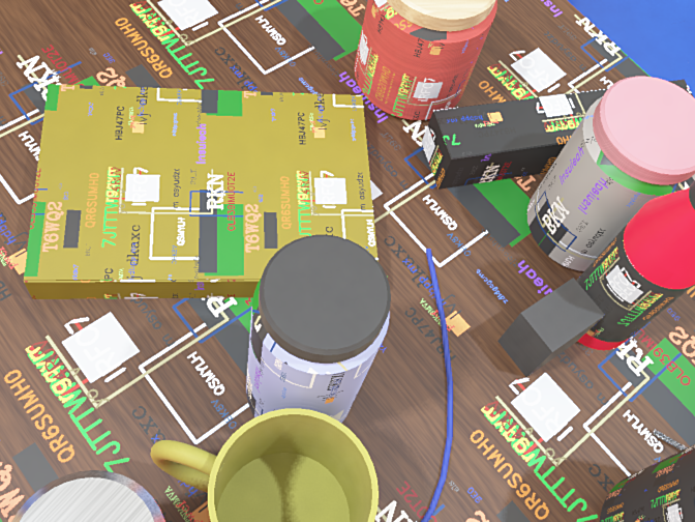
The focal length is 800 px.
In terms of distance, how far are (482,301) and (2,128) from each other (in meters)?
0.348

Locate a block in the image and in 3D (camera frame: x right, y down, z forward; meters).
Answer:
(550,326), at (0.124, 0.040, 0.485)

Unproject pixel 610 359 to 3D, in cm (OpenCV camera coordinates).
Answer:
(17.7, 6.7, 53.4)

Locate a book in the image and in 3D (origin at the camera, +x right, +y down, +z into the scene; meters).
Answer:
[189, 189], at (-0.102, -0.047, 0.520)

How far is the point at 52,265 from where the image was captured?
19.02 inches

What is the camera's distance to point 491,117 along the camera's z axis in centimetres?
56.3

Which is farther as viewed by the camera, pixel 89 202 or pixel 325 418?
pixel 89 202

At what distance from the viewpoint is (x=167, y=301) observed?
1.673ft

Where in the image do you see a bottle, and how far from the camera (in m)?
[664,253], 0.431 m

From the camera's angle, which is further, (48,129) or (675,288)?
(48,129)

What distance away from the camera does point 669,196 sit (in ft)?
1.428

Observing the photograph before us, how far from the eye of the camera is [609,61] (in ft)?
2.162

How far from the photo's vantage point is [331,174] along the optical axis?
1.771 ft

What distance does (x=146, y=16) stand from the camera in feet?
2.011

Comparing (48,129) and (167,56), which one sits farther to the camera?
(167,56)

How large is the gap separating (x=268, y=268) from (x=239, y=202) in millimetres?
164

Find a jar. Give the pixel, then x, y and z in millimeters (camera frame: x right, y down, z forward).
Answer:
[315,326], at (-14, 29, 356)

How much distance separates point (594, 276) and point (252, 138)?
9.55 inches

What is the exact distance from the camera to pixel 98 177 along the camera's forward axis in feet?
1.688

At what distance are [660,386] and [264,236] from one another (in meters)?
0.282

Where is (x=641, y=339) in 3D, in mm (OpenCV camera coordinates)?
(202, 54, 544)
